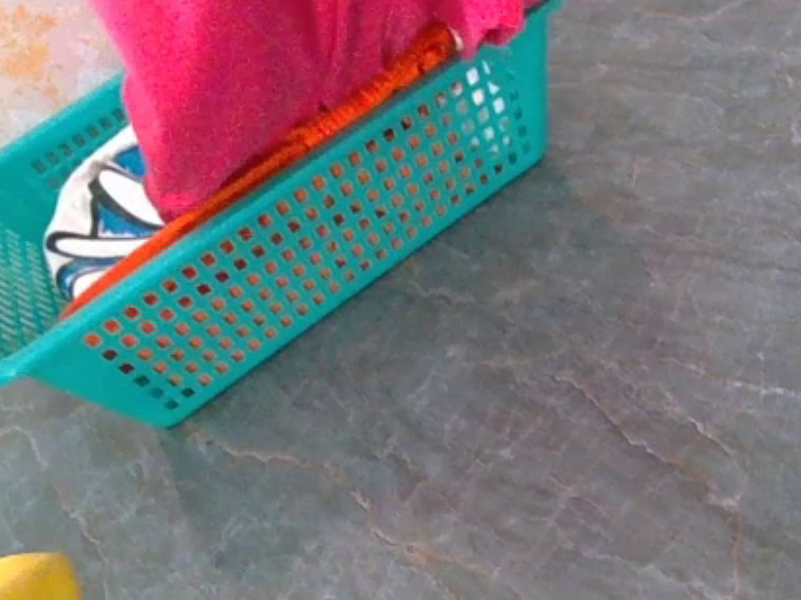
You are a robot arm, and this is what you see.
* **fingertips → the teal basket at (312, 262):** 31.8 cm
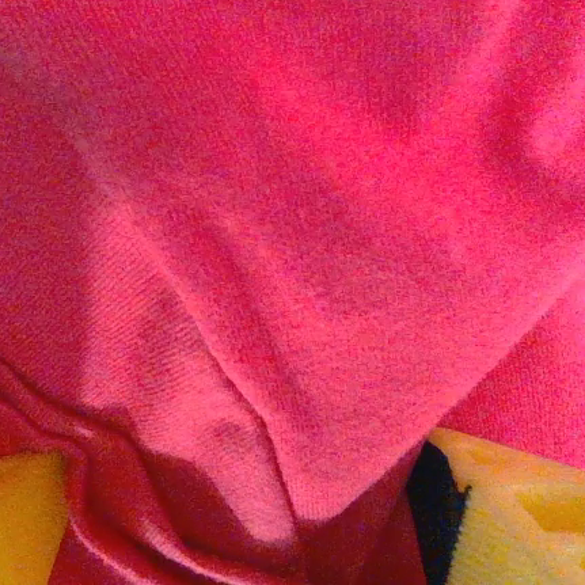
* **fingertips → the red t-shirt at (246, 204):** 4.6 cm
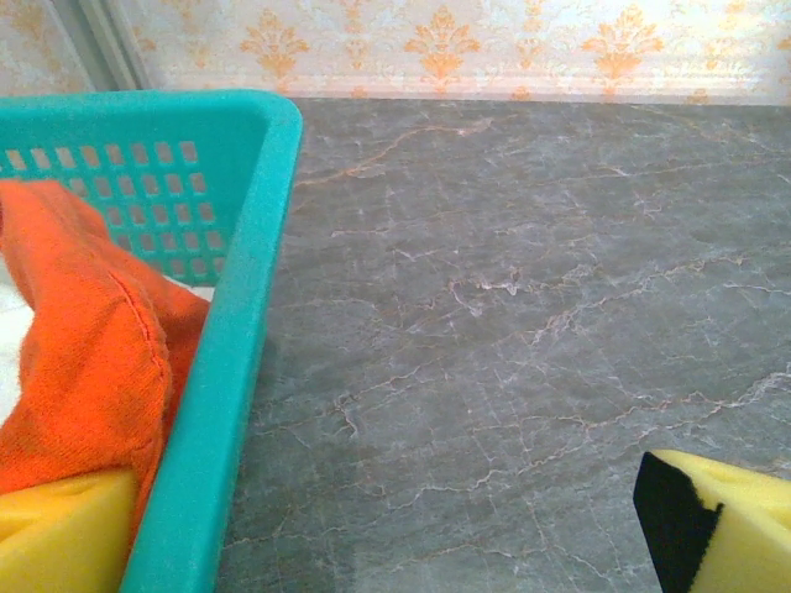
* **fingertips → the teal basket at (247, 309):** 5.3 cm
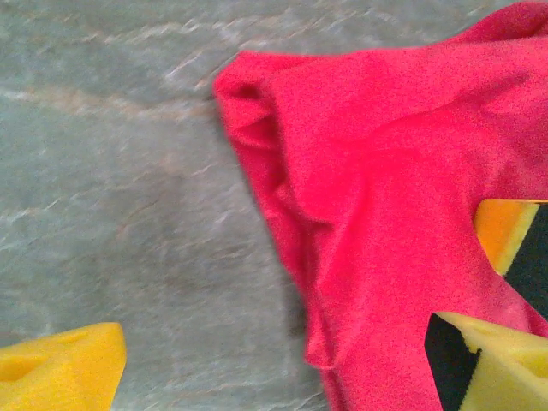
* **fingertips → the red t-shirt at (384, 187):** 10.3 cm
